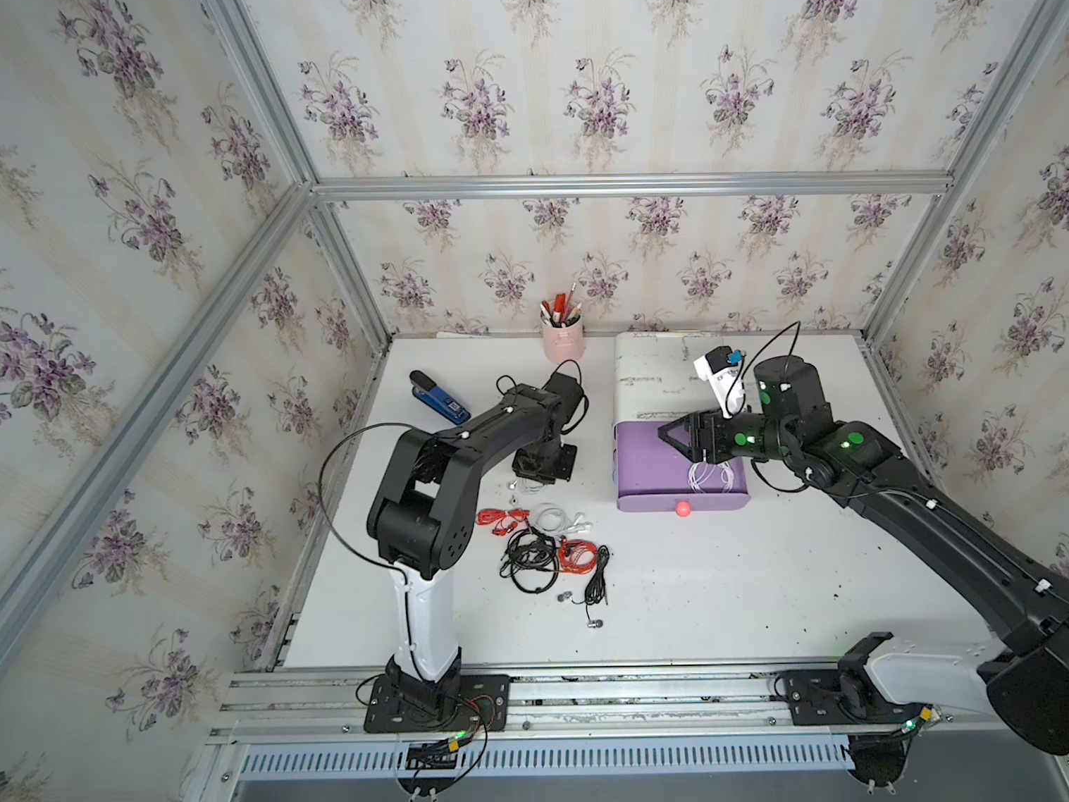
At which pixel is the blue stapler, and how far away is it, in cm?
(424, 388), 107.5 cm
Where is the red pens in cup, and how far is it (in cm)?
(558, 312), 113.7 cm
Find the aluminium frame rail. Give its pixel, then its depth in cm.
(325, 189), 95.3 cm
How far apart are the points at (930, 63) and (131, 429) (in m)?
1.240
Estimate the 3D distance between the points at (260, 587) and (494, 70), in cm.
92.7
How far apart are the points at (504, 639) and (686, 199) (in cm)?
87.9
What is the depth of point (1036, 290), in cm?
82.3
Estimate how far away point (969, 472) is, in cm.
96.5
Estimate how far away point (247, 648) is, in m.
0.802
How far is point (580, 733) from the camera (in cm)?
72.6
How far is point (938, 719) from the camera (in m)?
0.714
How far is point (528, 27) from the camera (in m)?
0.798
